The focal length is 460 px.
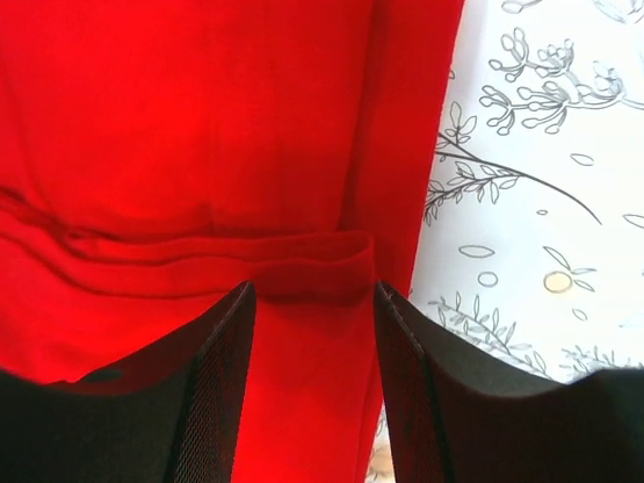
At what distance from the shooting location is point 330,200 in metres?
0.155

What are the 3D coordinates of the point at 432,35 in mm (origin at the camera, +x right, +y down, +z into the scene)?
(31, -59, 129)

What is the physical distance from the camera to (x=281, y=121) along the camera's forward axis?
0.485 ft

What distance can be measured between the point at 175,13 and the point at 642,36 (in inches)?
5.41

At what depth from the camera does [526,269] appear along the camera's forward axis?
0.508 feet

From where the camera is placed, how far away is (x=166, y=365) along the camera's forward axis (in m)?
0.080

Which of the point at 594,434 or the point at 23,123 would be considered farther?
the point at 23,123

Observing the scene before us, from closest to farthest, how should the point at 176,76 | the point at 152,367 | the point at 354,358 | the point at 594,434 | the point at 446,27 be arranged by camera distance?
1. the point at 594,434
2. the point at 152,367
3. the point at 446,27
4. the point at 176,76
5. the point at 354,358

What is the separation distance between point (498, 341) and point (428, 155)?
0.075 metres

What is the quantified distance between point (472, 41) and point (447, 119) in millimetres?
23

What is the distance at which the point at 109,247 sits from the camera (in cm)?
17.7

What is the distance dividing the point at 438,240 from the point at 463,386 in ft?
0.315

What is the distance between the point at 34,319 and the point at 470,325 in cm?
18.3

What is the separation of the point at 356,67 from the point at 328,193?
41 mm

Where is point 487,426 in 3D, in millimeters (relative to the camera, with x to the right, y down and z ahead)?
(18, 20, 49)

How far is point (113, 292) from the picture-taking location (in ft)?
0.604

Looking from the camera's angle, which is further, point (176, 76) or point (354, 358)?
point (354, 358)

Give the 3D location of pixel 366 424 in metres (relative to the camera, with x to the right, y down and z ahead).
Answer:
(0.018, 0.076, 0.190)

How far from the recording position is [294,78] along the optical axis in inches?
5.59

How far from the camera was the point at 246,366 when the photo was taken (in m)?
0.132

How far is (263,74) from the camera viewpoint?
0.472 feet

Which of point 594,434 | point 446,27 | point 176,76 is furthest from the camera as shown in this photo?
point 176,76

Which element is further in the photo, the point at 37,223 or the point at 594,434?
the point at 37,223
